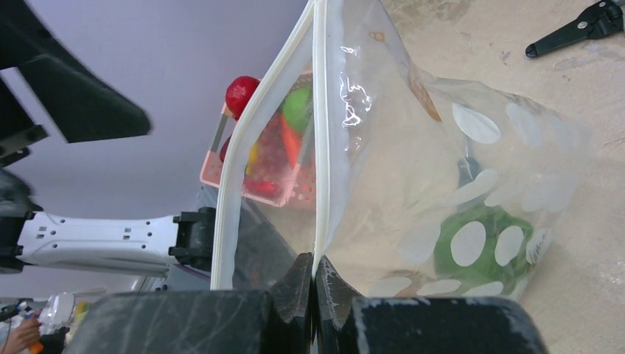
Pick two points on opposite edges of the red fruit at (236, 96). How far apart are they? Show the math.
Actual size ≈ 6.6 cm
Edge pixels: (229, 109), (248, 76)
Size in the image = sqrt((248 - 229)^2 + (109 - 76)^2) = 38 px
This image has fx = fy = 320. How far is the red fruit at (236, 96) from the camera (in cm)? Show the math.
Distance = focal length * actual size / size in the image = 320 * 6.6 / 38 = 55.6 cm
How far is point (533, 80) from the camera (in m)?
0.34
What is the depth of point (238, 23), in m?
0.66
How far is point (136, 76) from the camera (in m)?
0.61
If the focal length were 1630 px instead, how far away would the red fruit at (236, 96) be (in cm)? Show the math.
Distance = focal length * actual size / size in the image = 1630 * 6.6 / 38 = 283.1 cm
